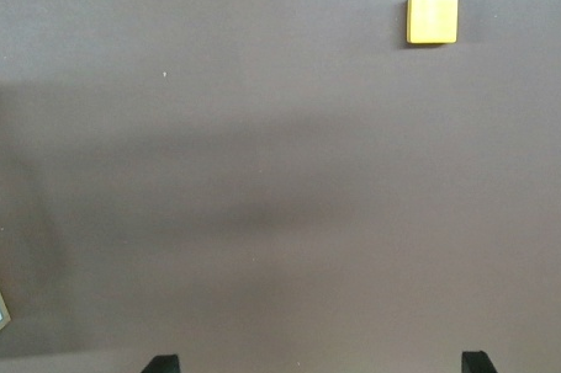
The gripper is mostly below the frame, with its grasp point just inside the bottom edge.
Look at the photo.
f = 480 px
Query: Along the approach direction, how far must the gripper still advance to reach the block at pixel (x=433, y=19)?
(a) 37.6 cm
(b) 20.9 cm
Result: a
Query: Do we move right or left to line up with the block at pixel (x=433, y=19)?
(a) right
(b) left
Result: a
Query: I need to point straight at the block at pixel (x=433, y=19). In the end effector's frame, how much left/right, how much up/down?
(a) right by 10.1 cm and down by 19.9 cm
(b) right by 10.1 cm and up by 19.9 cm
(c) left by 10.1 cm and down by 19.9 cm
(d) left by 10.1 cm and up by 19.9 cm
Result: b
